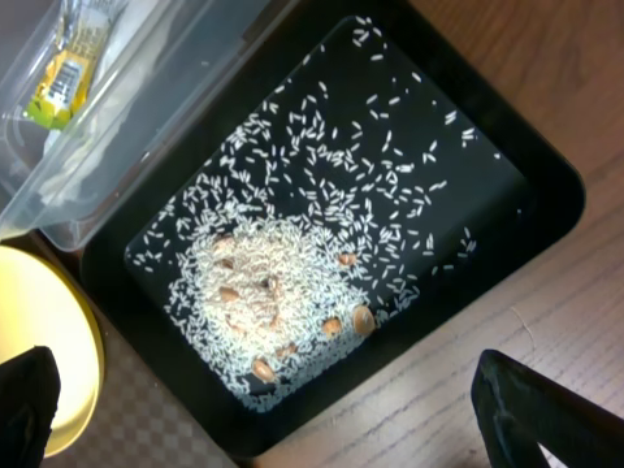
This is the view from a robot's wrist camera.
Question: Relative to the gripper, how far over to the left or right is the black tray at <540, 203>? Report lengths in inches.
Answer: Roughly 6.4 inches right.

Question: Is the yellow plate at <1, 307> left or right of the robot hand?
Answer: The answer is left.

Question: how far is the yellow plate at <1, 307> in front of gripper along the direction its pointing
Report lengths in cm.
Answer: About 23.3 centimeters.

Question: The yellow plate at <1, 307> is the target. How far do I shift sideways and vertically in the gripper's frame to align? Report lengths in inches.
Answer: The gripper should go 9.0 inches left and 5.6 inches down.

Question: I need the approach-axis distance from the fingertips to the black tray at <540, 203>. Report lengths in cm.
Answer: 16.0 centimeters along the approach axis.

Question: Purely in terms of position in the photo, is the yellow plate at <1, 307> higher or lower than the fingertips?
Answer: In the photo, the yellow plate at <1, 307> appears higher than the fingertips.

